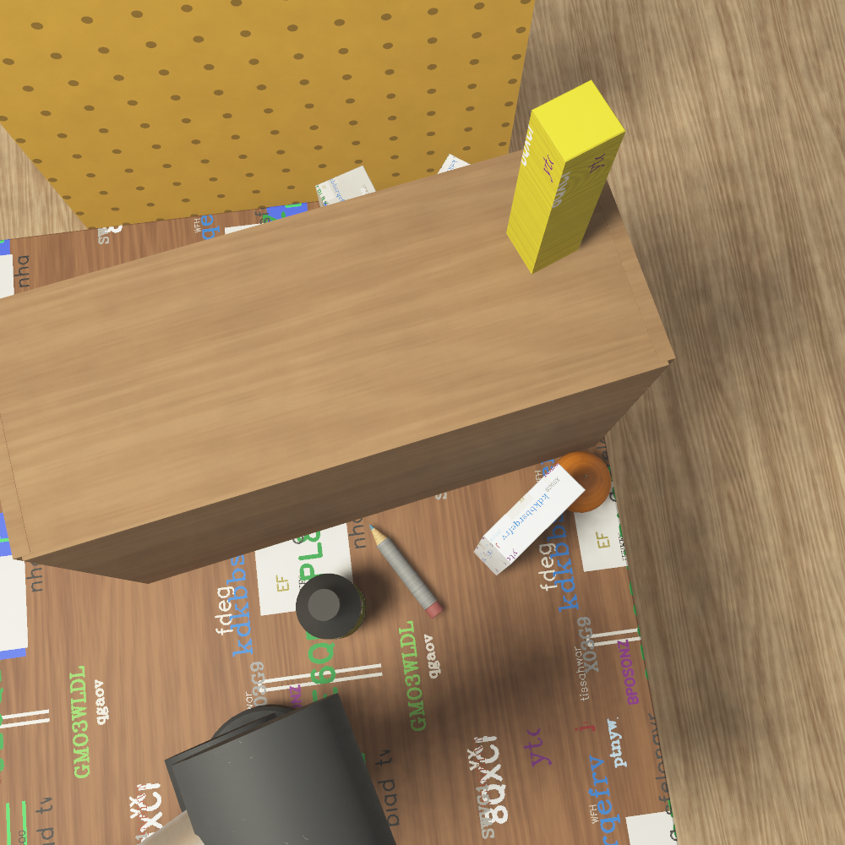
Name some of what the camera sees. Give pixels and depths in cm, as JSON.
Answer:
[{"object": "box", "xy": [528, 519], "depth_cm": 86.1}, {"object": "bottle", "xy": [330, 607], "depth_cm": 88.9}]

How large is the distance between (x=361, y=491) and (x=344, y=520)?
155 millimetres

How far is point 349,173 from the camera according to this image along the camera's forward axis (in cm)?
105.2

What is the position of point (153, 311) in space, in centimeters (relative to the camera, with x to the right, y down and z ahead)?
(-21.5, -8.9, 74.9)

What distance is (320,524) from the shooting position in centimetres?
99.2

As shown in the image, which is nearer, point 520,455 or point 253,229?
point 253,229

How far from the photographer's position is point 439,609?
100.5cm

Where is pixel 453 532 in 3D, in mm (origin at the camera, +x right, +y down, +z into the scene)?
(34, 122, 1039)

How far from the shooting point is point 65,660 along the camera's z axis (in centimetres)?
100.9

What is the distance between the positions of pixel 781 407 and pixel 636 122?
2.267ft

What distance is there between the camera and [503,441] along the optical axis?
2.773 ft

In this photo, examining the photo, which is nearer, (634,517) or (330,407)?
(330,407)

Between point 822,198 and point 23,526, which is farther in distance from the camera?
point 822,198

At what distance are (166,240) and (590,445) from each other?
0.553 meters

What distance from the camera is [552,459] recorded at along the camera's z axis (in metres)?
1.056

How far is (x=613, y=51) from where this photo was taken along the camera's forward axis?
6.816 ft

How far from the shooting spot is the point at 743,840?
1.718 metres

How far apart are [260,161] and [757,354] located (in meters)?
1.078
